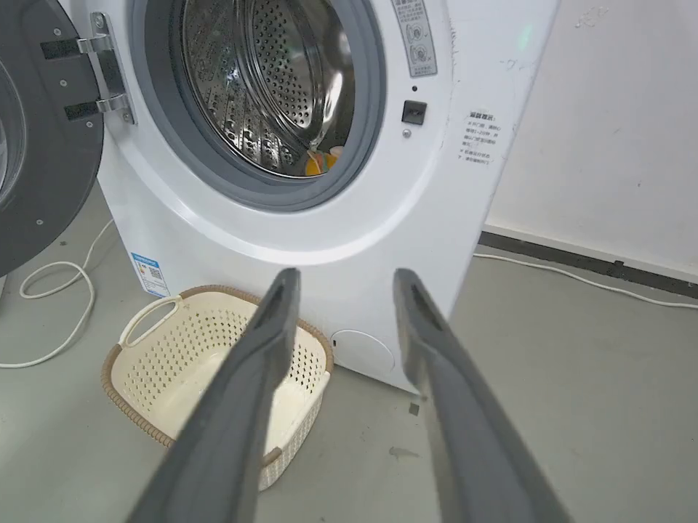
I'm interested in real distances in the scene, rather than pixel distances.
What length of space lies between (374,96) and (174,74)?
1.053 ft

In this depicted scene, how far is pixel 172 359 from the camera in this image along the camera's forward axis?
2.003 feet

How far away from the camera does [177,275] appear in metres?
0.673

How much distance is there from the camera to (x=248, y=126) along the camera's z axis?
0.757 metres

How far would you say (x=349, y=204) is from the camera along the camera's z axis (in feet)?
1.501

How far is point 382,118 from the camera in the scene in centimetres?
38.3

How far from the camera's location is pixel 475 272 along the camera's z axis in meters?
0.921

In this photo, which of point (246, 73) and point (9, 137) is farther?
point (246, 73)

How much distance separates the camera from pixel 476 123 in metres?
0.330

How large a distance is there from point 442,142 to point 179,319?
50.5 cm

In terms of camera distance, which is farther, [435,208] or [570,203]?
[570,203]

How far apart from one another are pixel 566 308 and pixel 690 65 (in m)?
0.529

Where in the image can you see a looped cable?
(94,295)

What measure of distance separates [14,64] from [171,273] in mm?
394

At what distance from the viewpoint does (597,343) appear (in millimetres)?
765

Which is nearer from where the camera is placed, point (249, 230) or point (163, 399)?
point (249, 230)

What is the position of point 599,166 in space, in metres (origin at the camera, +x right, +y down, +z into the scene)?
(0.558, -0.212, 0.797)

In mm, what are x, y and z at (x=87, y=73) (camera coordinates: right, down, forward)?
(-336, -243, 432)
